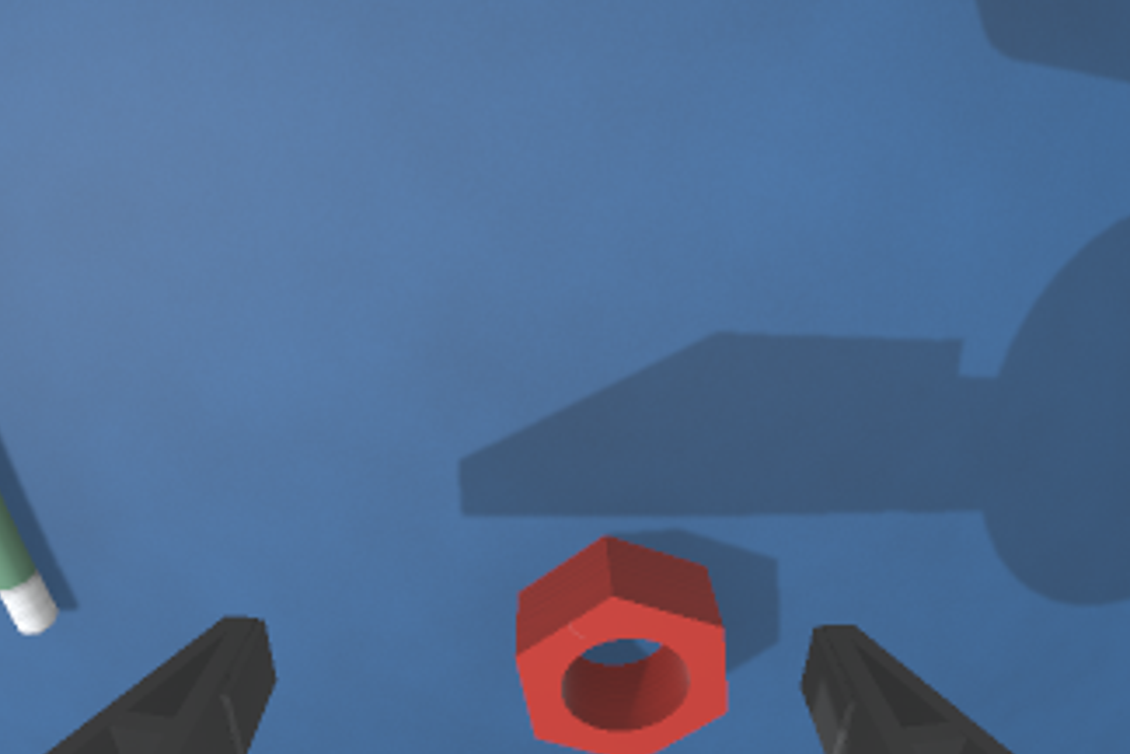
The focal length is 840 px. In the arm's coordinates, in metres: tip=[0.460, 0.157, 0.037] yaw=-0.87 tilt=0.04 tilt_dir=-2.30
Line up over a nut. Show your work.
Nut: pixel (636, 689)
Spot straight below the gripper: (539, 502)
Error right in the picture: about 0.017 m
Error up in the picture: about -0.034 m
Picture right, in the arm's axes = (cos(yaw), sin(yaw)) = (cos(-0.87), sin(-0.87)) = (0.645, -0.764)
Picture up, in the arm's axes = (-sin(yaw), cos(yaw)) = (0.764, 0.645)
Move = error right * picture right + error up * picture up = 0.017 * (0.645, -0.764) + (-0.034) * (0.764, 0.645) = (-0.015, -0.035) m
New position = tip + move = (0.460, 0.157) + (-0.015, -0.035) = (0.445, 0.122) m
Length of the move = sqrt((-0.015)^2 + (-0.035)^2) = 0.038 m
Lined up before the move (within 0.02 m)? 0.038 >= 0.02, so no
